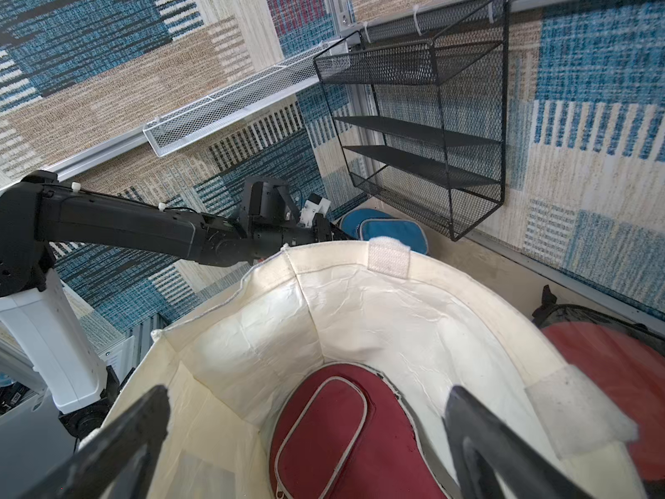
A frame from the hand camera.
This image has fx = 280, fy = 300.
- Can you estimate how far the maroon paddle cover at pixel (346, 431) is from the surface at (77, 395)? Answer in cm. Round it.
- Roughly 36 centimetres in a straight line.
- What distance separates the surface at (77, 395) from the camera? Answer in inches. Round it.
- Roughly 14 inches from the viewpoint.
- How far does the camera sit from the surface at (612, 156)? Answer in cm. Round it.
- Approximately 39 centimetres.
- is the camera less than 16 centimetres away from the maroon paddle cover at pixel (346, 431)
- No
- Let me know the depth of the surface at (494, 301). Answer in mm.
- 204 millimetres from the camera.
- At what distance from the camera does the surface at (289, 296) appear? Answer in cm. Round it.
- Roughly 30 centimetres from the viewpoint.
